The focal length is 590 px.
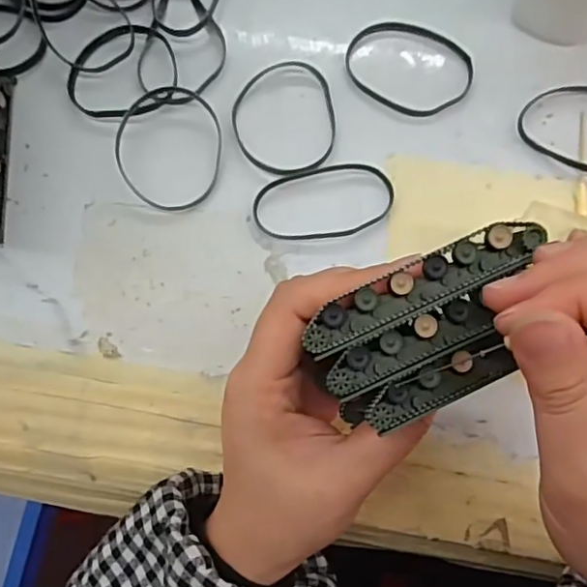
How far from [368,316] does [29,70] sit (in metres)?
0.27

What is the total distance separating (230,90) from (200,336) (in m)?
0.14

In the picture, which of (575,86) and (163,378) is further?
(575,86)

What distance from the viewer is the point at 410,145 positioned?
338 mm

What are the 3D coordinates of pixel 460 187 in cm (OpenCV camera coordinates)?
(8.8, -5.2, 32.9)

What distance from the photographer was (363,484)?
21.7 cm

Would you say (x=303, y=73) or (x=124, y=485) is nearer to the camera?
(x=124, y=485)

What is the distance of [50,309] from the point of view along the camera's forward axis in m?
0.32

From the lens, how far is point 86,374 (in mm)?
300

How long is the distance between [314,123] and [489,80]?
0.10m

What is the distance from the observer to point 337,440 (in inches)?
8.81

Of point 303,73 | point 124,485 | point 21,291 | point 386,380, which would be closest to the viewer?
point 386,380

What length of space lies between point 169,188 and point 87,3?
0.12 m

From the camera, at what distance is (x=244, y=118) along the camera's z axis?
13.53 inches

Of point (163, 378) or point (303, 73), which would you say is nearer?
point (163, 378)

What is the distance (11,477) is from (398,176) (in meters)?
0.26

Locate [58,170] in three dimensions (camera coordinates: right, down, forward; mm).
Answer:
(-131, -64, 342)

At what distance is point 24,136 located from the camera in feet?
1.15

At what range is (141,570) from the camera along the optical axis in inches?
9.46

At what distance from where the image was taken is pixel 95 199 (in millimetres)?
335

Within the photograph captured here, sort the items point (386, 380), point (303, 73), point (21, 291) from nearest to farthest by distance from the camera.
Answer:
point (386, 380) < point (21, 291) < point (303, 73)

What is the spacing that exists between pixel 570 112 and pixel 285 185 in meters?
0.16

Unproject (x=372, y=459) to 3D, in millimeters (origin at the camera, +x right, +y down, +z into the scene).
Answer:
(30, 64, 217)
